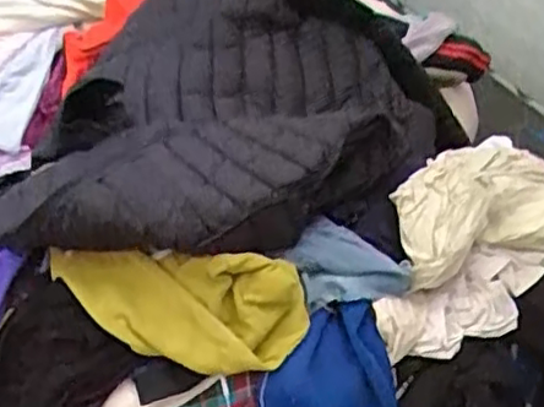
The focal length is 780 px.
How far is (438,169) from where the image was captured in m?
1.10

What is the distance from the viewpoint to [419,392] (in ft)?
3.24

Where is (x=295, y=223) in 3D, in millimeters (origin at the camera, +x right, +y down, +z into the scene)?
(31, 26, 1003)

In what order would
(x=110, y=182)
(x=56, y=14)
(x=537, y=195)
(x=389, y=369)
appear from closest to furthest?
(x=110, y=182)
(x=389, y=369)
(x=537, y=195)
(x=56, y=14)

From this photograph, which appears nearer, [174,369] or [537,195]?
[174,369]

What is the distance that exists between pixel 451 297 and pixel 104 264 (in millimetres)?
456

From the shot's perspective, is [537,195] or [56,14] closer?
[537,195]

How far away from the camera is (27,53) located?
1.79m

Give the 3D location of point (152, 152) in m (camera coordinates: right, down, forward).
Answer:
(-0.139, -0.059, 0.908)

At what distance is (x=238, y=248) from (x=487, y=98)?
41.49 inches

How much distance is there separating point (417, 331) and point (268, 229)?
0.23m

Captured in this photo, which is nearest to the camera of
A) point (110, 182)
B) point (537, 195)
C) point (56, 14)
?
point (110, 182)

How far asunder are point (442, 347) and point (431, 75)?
0.62 metres

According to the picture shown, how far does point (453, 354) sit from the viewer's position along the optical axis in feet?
3.26

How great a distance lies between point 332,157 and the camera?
39.54 inches

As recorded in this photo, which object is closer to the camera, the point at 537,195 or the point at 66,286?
the point at 66,286

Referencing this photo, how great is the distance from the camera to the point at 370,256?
1017mm

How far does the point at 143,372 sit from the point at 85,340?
0.08 m

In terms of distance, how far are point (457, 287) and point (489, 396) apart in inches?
5.83

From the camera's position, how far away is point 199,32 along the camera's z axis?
1.14 metres

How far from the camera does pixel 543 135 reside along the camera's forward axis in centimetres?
173.4

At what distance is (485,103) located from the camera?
6.007 ft

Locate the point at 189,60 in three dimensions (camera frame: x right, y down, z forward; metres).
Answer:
(-0.122, -0.211, 1.156)
